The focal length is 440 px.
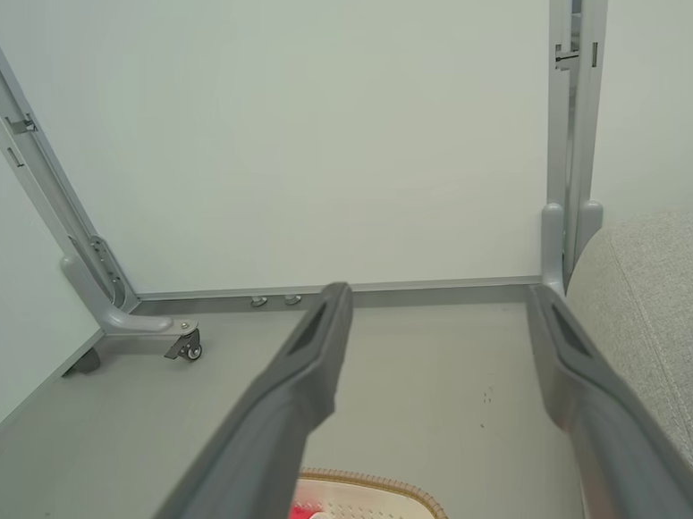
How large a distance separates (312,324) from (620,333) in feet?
1.201

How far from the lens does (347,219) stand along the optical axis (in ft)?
2.871

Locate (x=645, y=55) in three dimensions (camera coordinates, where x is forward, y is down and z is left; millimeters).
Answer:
(590, -309, -447)

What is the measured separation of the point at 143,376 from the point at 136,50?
628mm

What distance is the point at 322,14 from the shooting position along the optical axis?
69.5 centimetres

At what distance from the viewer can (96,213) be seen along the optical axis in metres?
1.022

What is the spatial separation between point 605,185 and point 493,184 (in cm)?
19.5

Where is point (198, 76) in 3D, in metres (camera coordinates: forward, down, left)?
(0.802, -0.316, 0.251)

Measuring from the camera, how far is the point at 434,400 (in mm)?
730

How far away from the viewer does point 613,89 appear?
2.053 feet

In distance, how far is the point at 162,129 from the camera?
0.875m

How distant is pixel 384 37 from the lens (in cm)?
68.8

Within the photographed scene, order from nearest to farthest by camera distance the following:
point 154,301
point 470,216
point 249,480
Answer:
1. point 249,480
2. point 470,216
3. point 154,301

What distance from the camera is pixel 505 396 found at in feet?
2.279

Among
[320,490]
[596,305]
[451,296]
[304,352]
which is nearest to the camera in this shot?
[304,352]

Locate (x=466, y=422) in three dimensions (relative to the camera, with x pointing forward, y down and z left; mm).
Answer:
(675, 260, -190)

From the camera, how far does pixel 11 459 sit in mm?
871

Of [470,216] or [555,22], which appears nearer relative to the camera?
[555,22]

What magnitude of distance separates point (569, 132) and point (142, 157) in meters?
0.795

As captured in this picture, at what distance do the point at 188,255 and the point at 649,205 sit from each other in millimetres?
933

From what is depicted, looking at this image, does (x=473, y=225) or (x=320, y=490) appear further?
(x=473, y=225)

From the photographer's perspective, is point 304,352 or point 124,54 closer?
point 304,352

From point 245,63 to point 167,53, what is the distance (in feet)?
0.451
